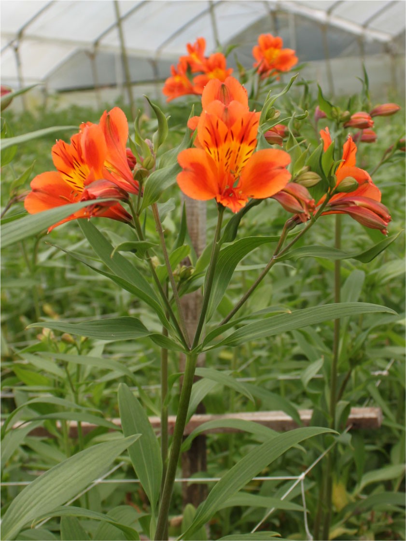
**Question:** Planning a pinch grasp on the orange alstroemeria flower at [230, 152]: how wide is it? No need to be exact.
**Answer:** Roughly 58 millimeters.

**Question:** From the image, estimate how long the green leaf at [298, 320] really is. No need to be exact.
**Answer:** Roughly 107 millimeters.

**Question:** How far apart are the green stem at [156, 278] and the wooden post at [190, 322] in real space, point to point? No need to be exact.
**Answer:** Roughly 224 millimeters.

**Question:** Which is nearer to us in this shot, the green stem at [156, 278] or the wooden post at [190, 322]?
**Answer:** The green stem.

